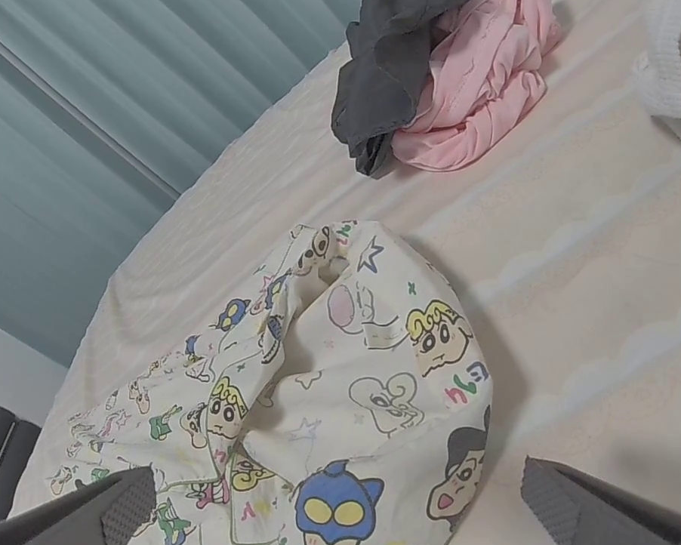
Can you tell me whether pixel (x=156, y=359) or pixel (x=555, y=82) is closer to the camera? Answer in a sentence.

That's pixel (x=555, y=82).

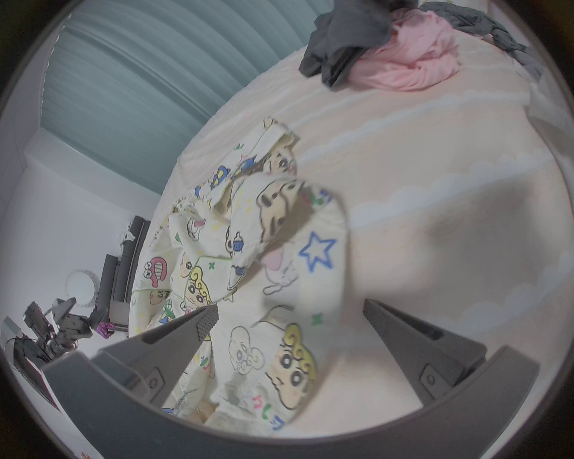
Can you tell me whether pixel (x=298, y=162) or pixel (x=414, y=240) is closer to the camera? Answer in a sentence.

That's pixel (x=414, y=240).

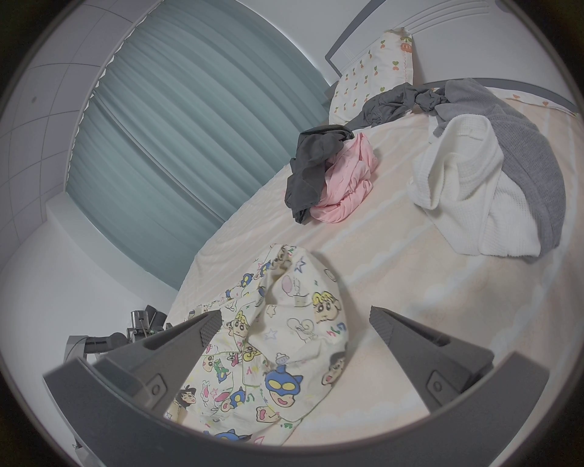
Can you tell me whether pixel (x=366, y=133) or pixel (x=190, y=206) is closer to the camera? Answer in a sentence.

That's pixel (x=366, y=133).

